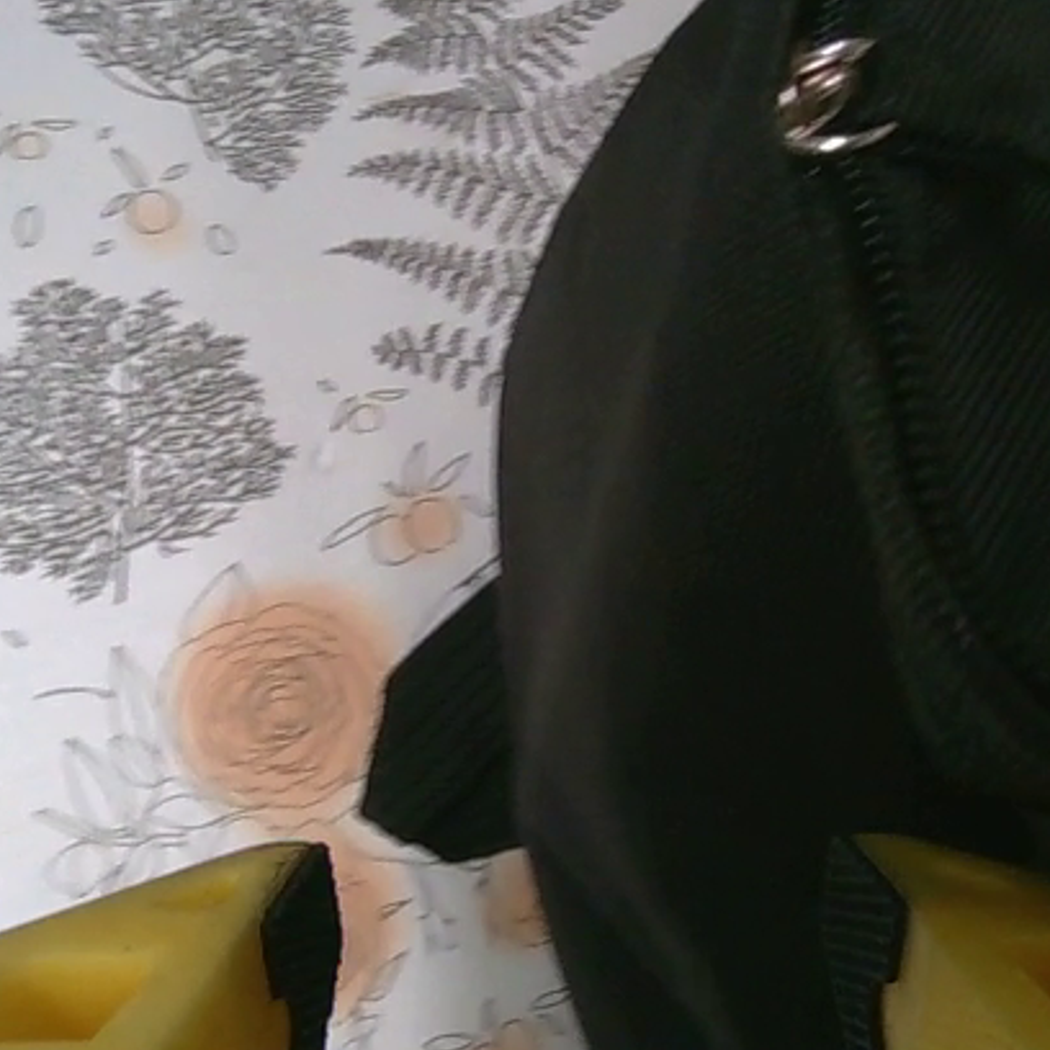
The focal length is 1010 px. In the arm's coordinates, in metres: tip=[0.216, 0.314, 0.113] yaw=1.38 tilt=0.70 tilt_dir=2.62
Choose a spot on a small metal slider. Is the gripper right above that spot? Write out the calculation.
Small metal slider: at (824, 81)
Where the gripper would land: (442, 811)
Offset right in the image ≈ 0.012 m
Offset up in the image ≈ 0.064 m
Image right, in the arm's axes = (cos(yaw), sin(yaw)) = (cos(1.38), sin(1.38)) = (0.190, 0.982)
Image up, in the arm's axes = (-sin(yaw), cos(yaw)) = (-0.982, 0.190)
Move = offset right * image right + offset up * image up = 0.012 * (0.190, 0.982) + 0.064 * (-0.982, 0.190) = (-0.061, 0.024) m
New position = tip + move = (0.216, 0.314) + (-0.061, 0.024) = (0.155, 0.338) m
Distance to move = sqrt((-0.061)^2 + 0.024^2) = 0.066 m
Lined up (within 0.02 m)? 0.066 >= 0.02, so no
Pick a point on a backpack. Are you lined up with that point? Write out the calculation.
Backpack: at (943, 418)
Where the gripper would land: (442, 811)
Offset right in the image ≈ 0.018 m
Offset up in the image ≈ 0.037 m
Image right, in the arm's axes = (cos(yaw), sin(yaw)) = (cos(1.38), sin(1.38)) = (0.190, 0.982)
Image up, in the arm's axes = (-sin(yaw), cos(yaw)) = (-0.982, 0.190)
Move = offset right * image right + offset up * image up = 0.018 * (0.190, 0.982) + 0.037 * (-0.982, 0.190) = (-0.033, 0.025) m
New position = tip + move = (0.216, 0.314) + (-0.033, 0.025) = (0.183, 0.339) m
Distance to move = sqrt((-0.033)^2 + 0.025^2) = 0.041 m
Lined up (within 0.02 m)? 0.041 >= 0.02, so no
